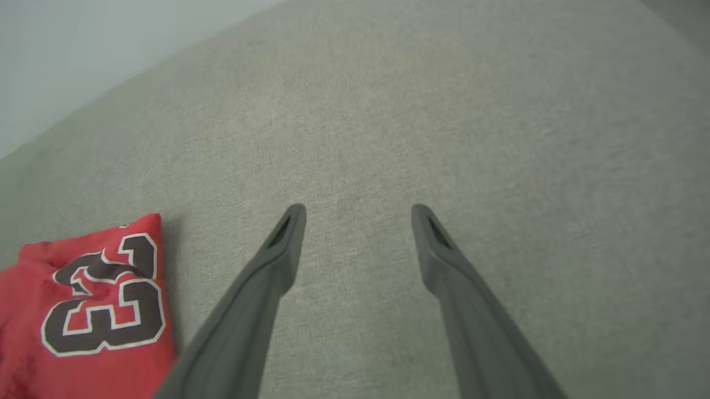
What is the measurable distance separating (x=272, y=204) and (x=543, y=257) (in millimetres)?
180

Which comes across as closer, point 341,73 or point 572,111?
point 572,111

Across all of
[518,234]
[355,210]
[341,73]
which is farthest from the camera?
[341,73]

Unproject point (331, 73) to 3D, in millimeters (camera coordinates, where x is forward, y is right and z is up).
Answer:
(248, -21, 112)

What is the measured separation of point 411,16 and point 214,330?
289 millimetres

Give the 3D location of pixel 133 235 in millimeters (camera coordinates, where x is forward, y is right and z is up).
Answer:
(197, -163, -29)

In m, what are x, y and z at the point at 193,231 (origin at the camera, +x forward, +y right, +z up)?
(0.219, -0.130, -0.029)

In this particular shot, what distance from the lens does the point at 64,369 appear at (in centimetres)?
16.6

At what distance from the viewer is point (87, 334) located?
0.557ft

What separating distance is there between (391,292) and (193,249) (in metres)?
0.159

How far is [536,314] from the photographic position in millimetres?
143

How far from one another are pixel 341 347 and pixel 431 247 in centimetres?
11.2

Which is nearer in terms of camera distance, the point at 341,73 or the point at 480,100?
the point at 480,100

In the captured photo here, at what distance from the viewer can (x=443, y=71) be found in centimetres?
21.5

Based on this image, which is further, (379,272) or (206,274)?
(206,274)

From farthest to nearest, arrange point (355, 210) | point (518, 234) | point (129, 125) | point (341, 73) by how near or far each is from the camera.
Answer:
point (129, 125)
point (341, 73)
point (355, 210)
point (518, 234)

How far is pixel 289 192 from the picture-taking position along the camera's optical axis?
20.8cm

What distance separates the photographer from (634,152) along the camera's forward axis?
0.157m

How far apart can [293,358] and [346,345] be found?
36mm

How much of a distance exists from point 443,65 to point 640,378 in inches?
8.93

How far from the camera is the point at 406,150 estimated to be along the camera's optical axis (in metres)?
0.196

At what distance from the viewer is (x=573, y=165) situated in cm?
16.4

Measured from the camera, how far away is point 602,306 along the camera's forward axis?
0.449 feet
